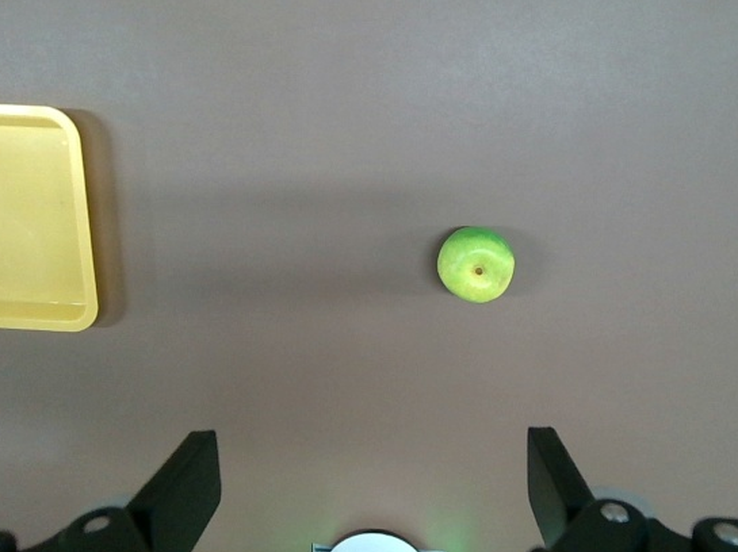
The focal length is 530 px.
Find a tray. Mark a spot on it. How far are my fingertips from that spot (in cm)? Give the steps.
Where the fingertips would meet: at (373, 438), depth: about 16.4 cm
Tray: at (26, 221), depth: about 62.3 cm
Forward = object depth - fingertip depth = 62.3 - 16.4 = 45.9 cm
Right of the fingertips: about -44.7 cm
Down from the fingertips: about -9.2 cm
Distance = sqrt(forward^2 + right^2 + down^2) = sqrt(45.9^2 + (-44.7)^2 + (-9.2)^2) = 64.7 cm
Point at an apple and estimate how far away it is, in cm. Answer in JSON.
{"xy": [475, 264], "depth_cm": 55.1}
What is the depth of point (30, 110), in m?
0.565
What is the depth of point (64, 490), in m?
0.726
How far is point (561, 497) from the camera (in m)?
0.113
